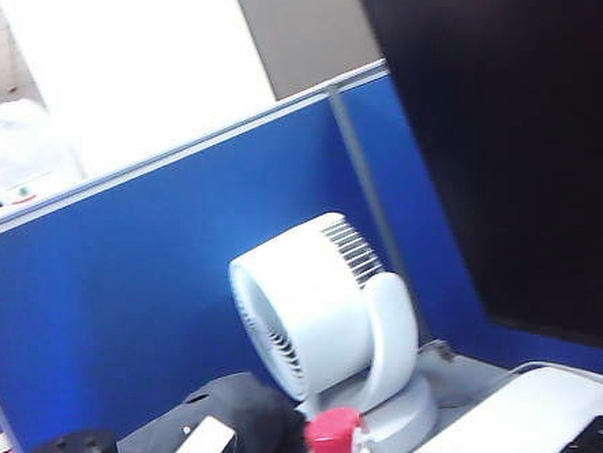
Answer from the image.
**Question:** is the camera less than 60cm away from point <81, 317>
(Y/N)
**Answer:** N

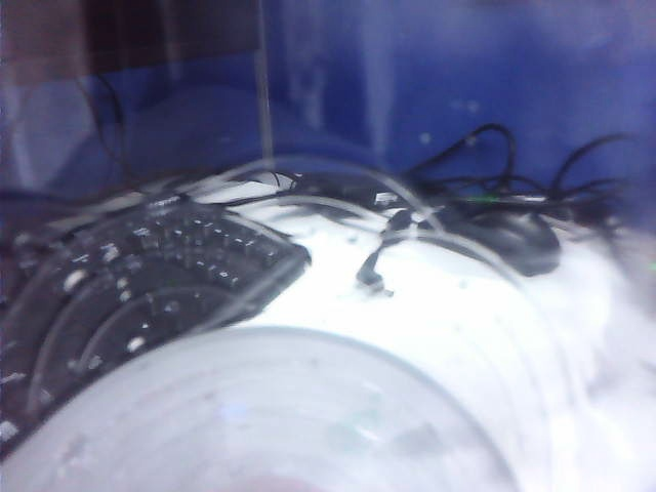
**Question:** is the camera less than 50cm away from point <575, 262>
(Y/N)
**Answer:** Y

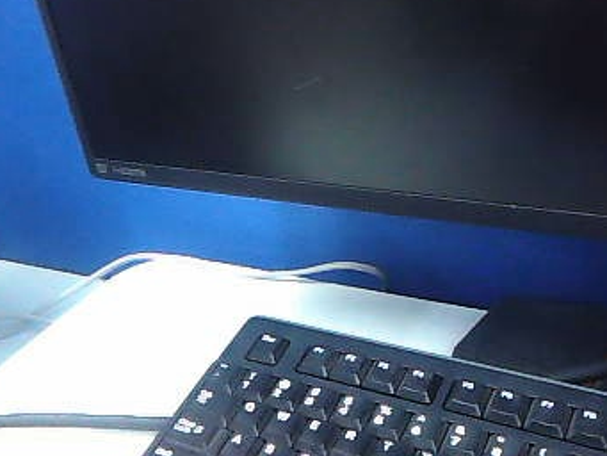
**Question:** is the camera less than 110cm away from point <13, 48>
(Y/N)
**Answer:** Y

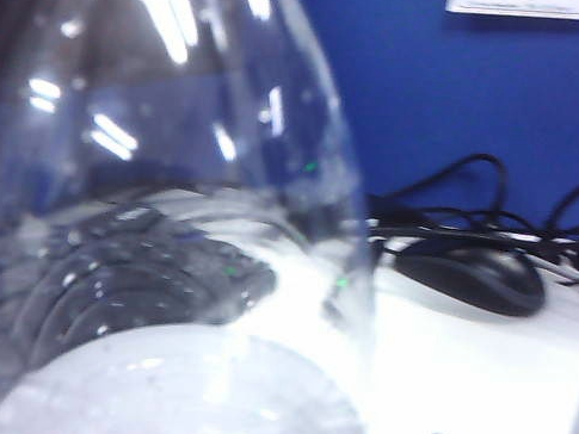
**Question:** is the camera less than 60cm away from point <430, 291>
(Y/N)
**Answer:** Y

